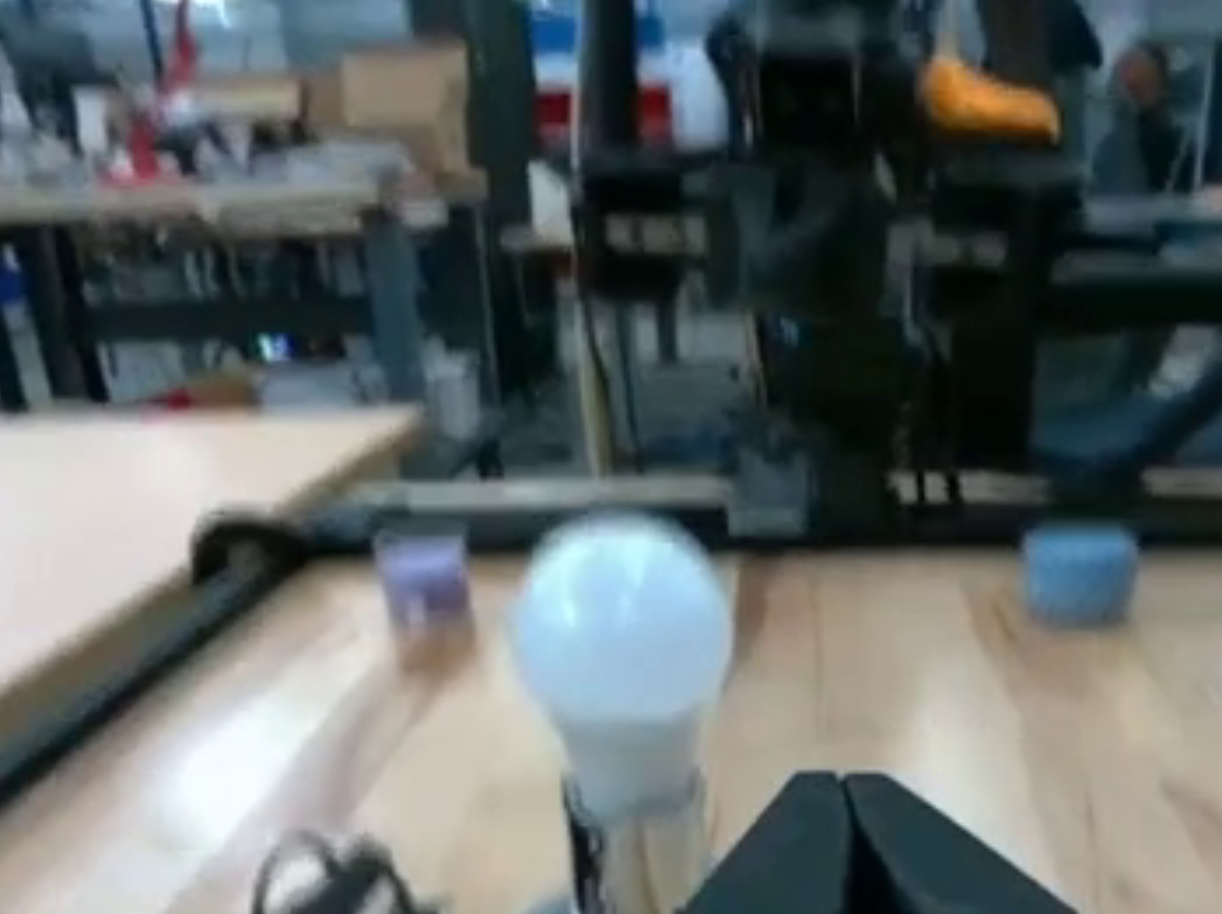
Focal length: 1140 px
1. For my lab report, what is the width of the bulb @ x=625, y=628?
2.2 inches
